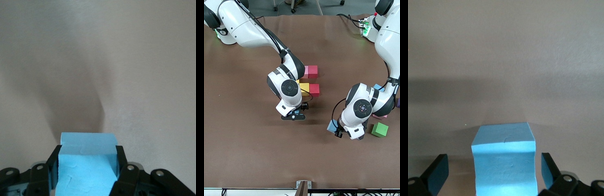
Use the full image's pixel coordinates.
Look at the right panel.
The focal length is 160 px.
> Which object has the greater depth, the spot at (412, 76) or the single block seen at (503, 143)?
The spot at (412, 76) sits farther back.
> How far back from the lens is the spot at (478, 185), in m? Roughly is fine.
Somewhere near 0.14 m.
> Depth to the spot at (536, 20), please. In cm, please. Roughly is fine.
About 18 cm.
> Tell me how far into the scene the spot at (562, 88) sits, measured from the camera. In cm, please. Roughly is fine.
Approximately 19 cm.
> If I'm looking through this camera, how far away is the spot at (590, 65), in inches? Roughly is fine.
7 in or so.
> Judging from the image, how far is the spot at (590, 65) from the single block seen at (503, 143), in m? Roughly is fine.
It's about 0.14 m.
